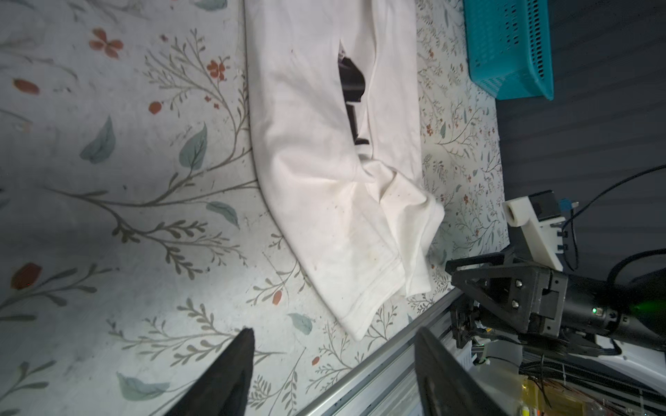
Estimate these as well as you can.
Q: how far do I still have to push forward to be even with the white cloth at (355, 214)
A. 0.153 meters
B. 0.310 meters
A: A. 0.153 meters
Q: Estimate the left/right move needed to align the gripper with the white cloth.
A. right by 0.025 meters
B. left by 0.025 meters
A: A. right by 0.025 meters
